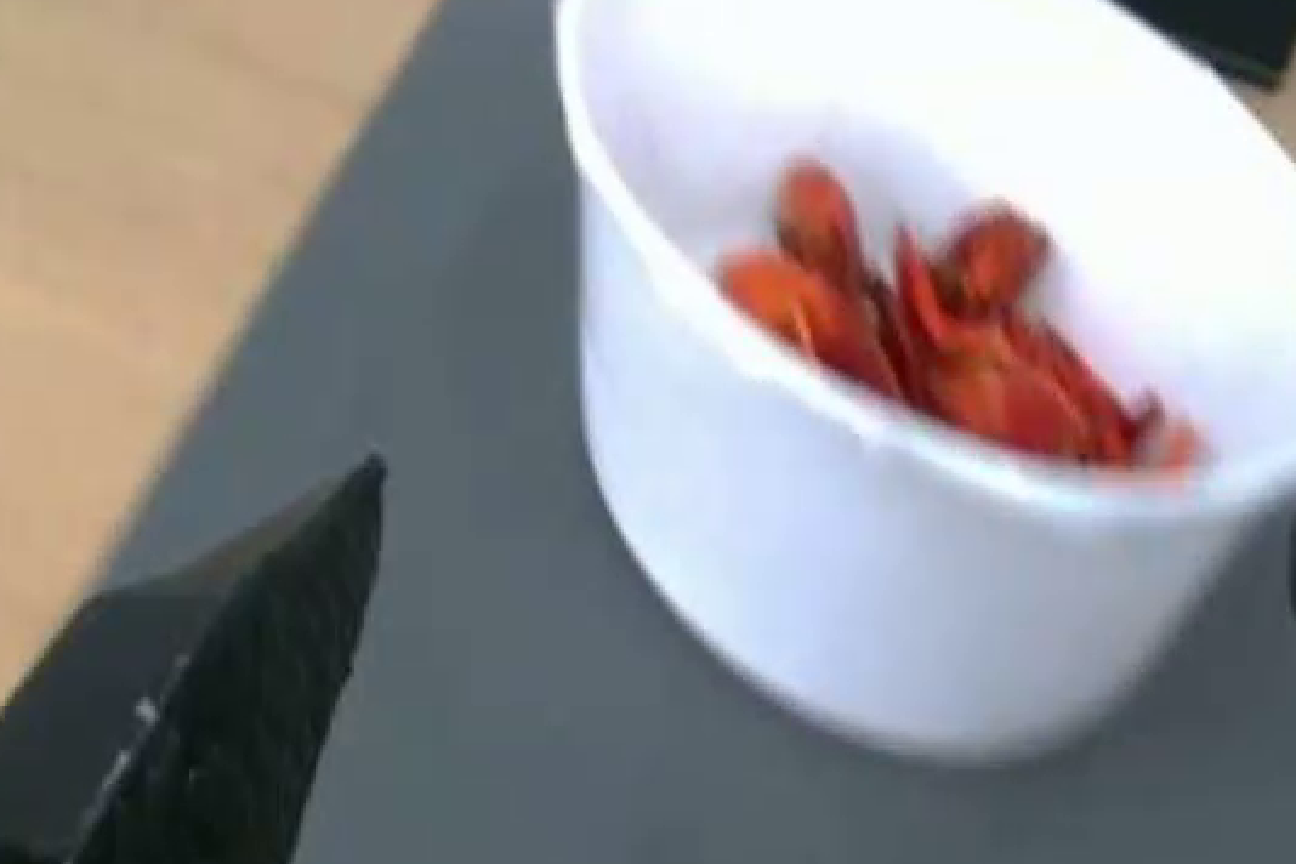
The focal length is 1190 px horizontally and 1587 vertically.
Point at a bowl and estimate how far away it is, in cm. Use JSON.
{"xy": [891, 581], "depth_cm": 27.0}
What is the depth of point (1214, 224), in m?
0.37
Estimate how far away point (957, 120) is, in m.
0.41
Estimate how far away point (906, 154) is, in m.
0.42
